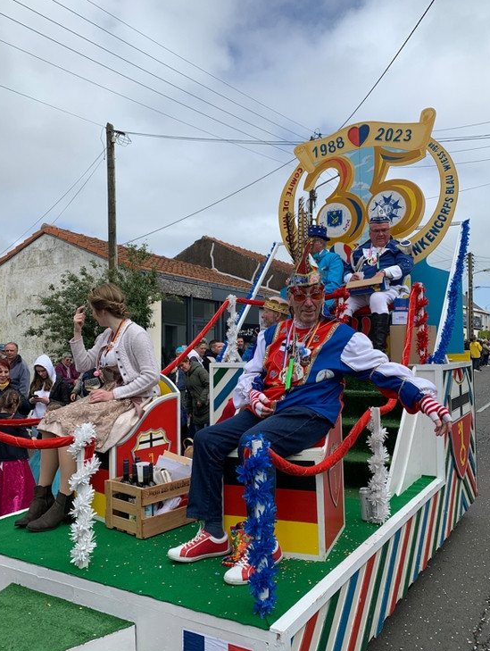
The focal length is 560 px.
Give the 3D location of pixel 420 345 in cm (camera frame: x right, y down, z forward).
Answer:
(164, 18, 519)

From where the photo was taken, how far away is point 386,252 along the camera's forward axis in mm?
5649

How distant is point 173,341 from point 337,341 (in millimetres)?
16059

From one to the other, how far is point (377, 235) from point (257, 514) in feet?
13.1

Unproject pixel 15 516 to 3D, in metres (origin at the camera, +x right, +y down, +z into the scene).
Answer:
(-1.61, 1.34, 3.91)

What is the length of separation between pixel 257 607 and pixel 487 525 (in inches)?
158

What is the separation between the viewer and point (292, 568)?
9.10ft

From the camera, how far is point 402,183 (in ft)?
19.8

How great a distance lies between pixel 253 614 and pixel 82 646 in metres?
0.74

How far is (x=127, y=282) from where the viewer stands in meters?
14.1

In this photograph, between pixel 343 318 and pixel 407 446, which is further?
pixel 343 318

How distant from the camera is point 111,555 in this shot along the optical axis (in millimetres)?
3056

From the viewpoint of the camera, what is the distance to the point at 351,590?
271cm

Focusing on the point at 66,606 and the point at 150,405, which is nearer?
the point at 66,606

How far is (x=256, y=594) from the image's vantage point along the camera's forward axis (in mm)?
2261

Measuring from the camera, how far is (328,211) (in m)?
6.61

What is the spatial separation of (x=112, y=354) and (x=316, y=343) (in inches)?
58.6

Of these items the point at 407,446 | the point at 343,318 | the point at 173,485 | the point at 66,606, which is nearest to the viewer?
the point at 66,606

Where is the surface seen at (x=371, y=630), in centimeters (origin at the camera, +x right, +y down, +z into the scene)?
(68, 163, 298)

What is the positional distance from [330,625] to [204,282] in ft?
57.2

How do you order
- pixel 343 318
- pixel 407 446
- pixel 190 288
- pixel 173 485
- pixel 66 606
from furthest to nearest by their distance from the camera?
pixel 190 288
pixel 343 318
pixel 407 446
pixel 173 485
pixel 66 606

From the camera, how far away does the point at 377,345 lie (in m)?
5.50

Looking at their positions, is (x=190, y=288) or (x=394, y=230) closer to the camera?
(x=394, y=230)
